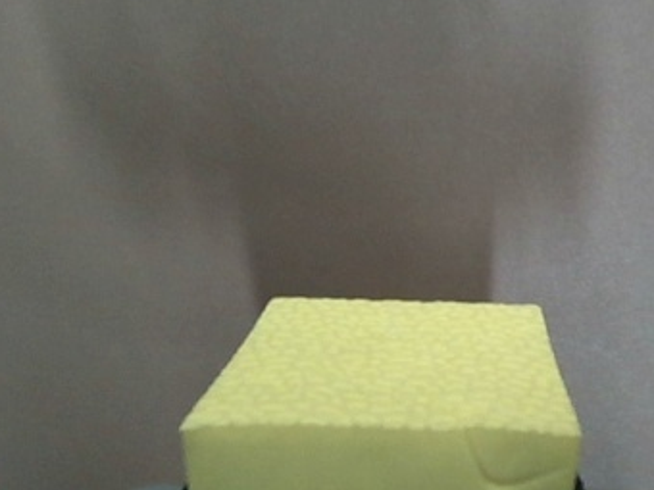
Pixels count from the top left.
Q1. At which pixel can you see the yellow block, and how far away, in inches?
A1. column 381, row 465, 4.2in

